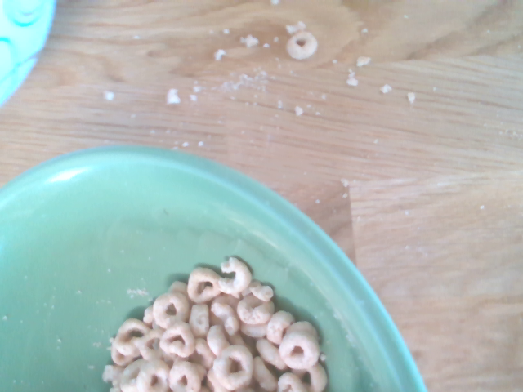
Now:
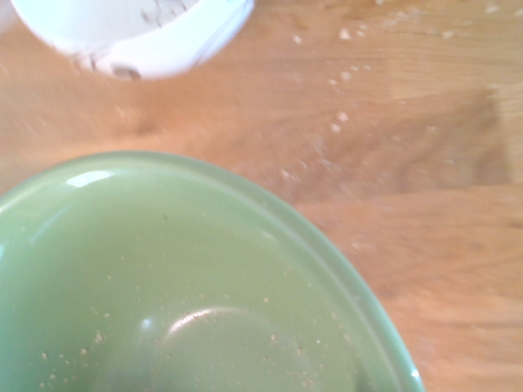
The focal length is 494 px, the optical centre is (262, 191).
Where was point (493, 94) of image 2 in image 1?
[348, 193]
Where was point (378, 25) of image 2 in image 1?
[217, 88]
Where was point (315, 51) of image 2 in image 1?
[136, 115]
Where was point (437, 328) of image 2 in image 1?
out of view
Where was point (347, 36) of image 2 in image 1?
[178, 98]
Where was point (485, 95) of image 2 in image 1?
[340, 195]
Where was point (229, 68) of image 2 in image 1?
[12, 127]
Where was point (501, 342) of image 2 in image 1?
out of view
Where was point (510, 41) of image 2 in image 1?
[370, 126]
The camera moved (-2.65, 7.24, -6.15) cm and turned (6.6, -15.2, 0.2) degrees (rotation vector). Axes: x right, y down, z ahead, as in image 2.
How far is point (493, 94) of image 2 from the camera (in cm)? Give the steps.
In image 1: (348, 193)
Lens distortion: small
Without the rotation = (348, 193) rotated by (-6.6, 15.2, -0.2) degrees = (495, 253)
Disparity in y = 253 - 94 = 159 px
Pixels from centre = 253 - 191 = 62 px
Depth = (focal length × move down - pixels from centre × move ahead) / disparity = (494 × 7.24 - 62 × (-6.15)) / 159 = (3576.56 - (-381.3)) / 159 = 3957.86 / 159 = 24.9 cm
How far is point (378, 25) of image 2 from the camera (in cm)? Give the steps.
In image 1: (217, 88)
Lens distortion: small
Without the rotation = (217, 88) rotated by (-6.6, 15.2, -0.2) degrees = (349, 146)
Disparity in y = 146 - 25 = 121 px
Pixels from centre = 146 - 191 = -45 px
Depth = (focal length × move down - pixels from centre × move ahead) / disparity = (494 × 7.24 - (-45) × (-6.15)) / 121 = (3576.56 - 276.75) / 121 = 3299.81 / 121 = 27.3 cm
